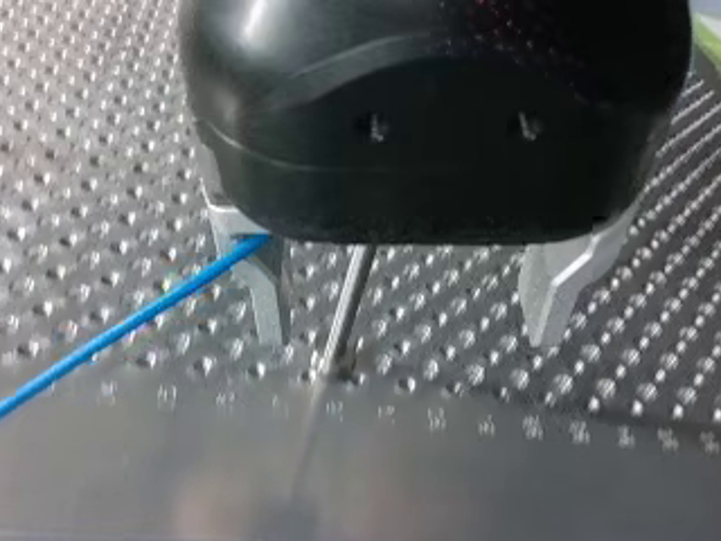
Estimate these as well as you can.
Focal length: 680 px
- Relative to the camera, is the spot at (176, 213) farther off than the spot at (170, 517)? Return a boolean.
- True
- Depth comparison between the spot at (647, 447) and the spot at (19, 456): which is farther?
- The spot at (647, 447)
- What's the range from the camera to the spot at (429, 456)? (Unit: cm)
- 24.7 cm
